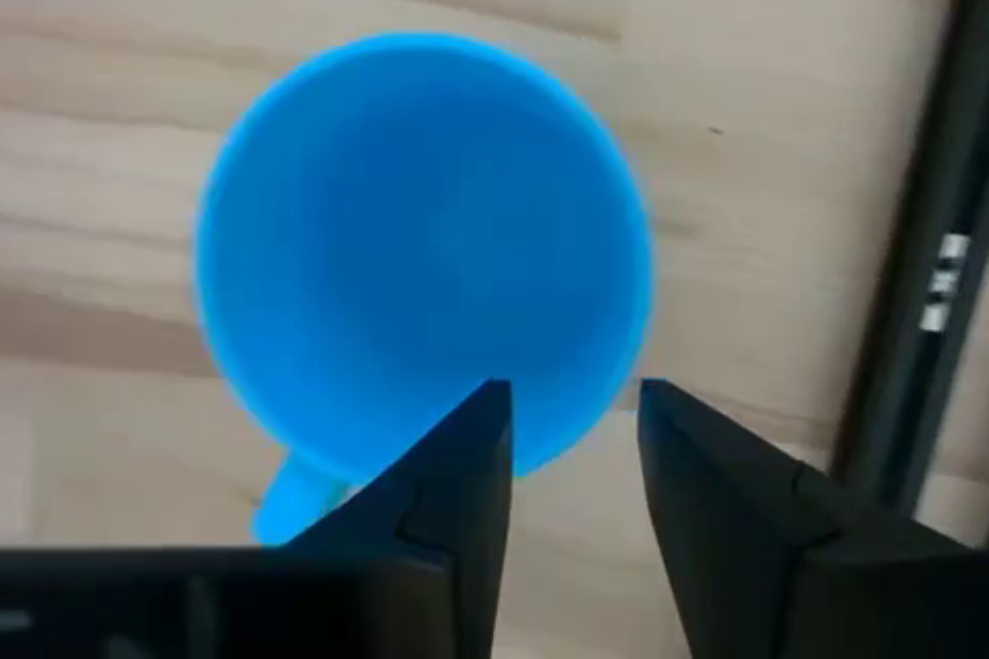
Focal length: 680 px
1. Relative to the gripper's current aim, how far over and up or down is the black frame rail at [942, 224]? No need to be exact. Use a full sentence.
Before approaching the black frame rail at [942, 224], the arm must first move 4 inches to the right and 0 inches up.
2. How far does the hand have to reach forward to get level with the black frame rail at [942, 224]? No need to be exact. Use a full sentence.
Measured along the approach axis, the fingertips are short of the black frame rail at [942, 224] by 4 inches.
